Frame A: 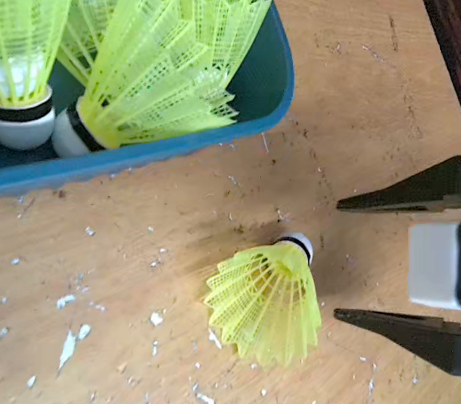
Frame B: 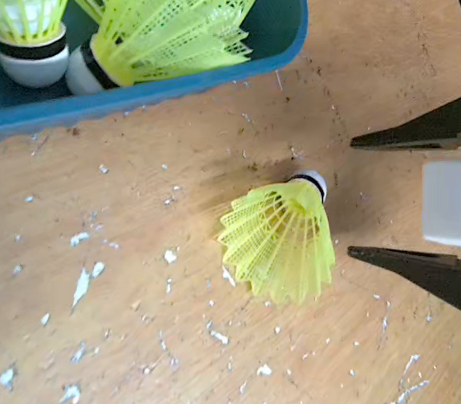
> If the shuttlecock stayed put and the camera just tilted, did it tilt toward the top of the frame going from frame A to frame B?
No
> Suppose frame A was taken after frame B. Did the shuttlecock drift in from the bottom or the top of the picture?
The top
